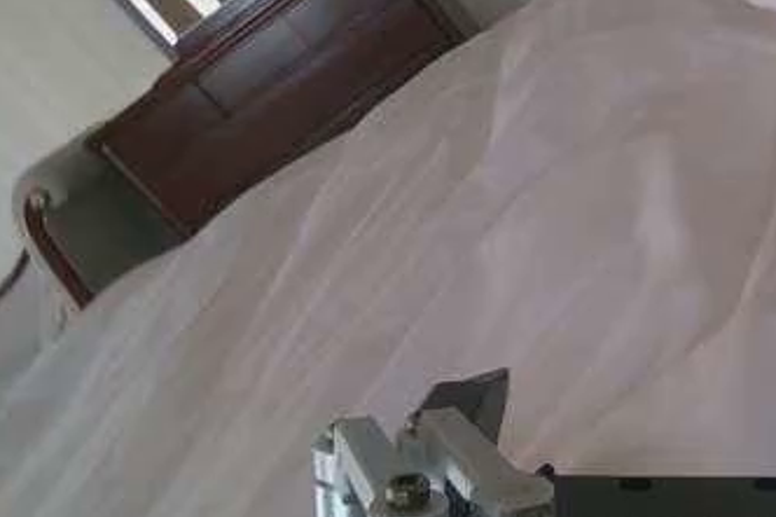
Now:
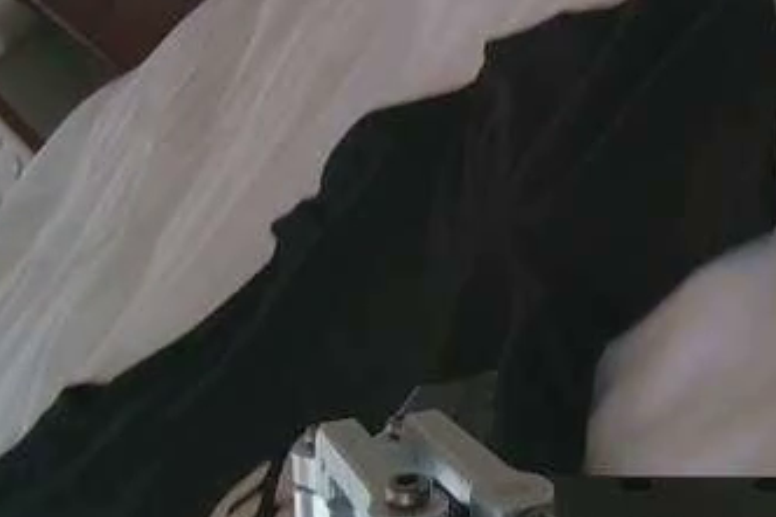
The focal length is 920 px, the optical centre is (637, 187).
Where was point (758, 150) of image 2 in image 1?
out of view
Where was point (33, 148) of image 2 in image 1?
[78, 305]
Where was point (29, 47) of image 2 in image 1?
[91, 197]
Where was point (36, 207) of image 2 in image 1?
[32, 416]
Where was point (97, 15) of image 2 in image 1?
[163, 167]
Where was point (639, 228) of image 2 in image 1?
out of view
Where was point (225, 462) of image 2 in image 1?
out of view
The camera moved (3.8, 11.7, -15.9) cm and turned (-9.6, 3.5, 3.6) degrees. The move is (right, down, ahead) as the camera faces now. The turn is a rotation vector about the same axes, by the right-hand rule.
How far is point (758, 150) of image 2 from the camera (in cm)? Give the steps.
Match in image 1: out of view, so can't triangulate
Depth ≈ 31.6 cm
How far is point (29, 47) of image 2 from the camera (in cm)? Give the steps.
Match in image 1: (91, 197)
Lens distortion: too large to triangulate
Depth ≈ 282.0 cm
